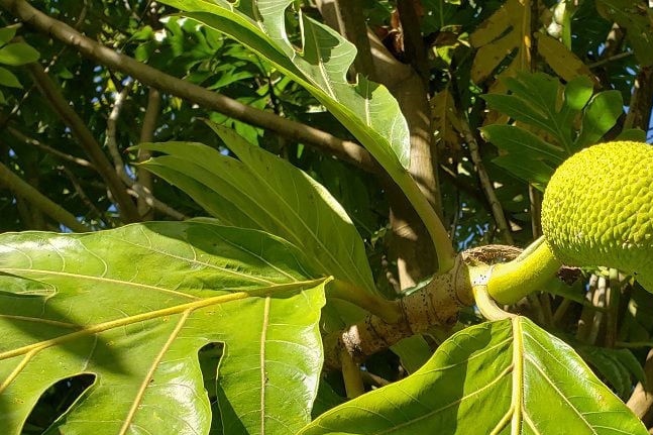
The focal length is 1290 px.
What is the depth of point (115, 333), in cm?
78.0
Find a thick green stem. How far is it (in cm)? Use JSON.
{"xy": [364, 300], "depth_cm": 90.5}
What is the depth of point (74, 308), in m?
0.779
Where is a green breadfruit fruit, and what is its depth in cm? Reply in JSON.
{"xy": [637, 216], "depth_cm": 77.4}
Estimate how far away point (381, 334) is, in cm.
91.2
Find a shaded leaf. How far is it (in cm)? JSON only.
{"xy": [267, 201], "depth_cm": 92.6}
